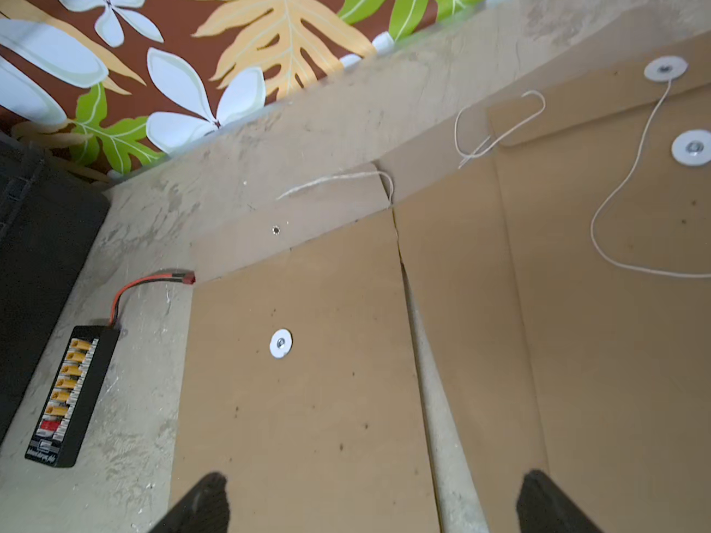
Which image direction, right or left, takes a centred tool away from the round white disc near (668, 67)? left
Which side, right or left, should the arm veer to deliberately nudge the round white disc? right
